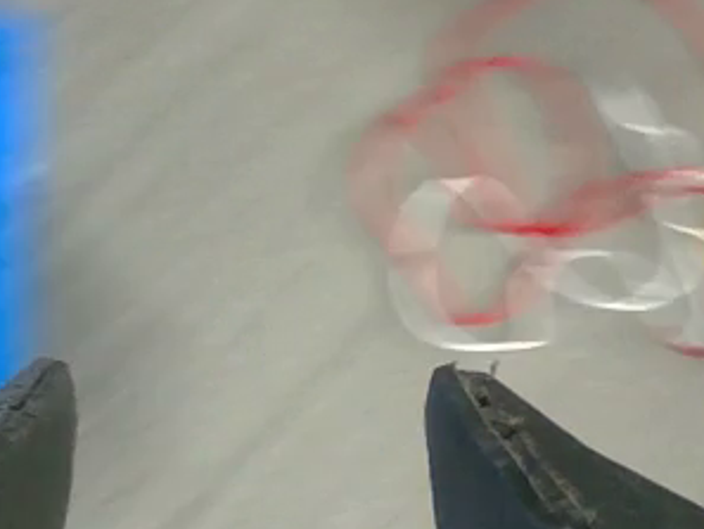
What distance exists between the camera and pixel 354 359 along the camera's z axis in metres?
0.318

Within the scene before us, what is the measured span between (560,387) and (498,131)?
0.086 meters

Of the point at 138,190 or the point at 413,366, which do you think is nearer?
the point at 138,190

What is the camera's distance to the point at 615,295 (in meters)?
0.347

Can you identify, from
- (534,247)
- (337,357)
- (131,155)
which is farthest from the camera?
(534,247)

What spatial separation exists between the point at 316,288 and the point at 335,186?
0.032 m

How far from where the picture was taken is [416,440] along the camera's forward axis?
325mm

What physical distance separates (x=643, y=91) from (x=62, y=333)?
0.675ft

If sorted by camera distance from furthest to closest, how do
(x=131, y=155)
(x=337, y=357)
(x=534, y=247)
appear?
1. (x=534, y=247)
2. (x=337, y=357)
3. (x=131, y=155)

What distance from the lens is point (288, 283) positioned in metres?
0.311

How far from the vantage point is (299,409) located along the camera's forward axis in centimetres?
31.3

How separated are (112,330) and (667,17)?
0.212m

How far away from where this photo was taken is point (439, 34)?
32.6 centimetres

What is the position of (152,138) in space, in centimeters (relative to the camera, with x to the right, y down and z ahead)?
(-5.9, -3.7, 29.8)

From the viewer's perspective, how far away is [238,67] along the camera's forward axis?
306 millimetres

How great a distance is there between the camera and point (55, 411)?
0.422 ft

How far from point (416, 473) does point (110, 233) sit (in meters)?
0.121

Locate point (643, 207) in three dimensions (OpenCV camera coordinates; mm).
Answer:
(97, -19, 351)

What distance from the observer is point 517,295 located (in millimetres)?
336

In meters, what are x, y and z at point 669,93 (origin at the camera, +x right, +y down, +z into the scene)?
(0.107, -0.058, 0.353)

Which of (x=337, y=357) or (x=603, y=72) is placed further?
(x=603, y=72)

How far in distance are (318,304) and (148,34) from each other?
0.095 m
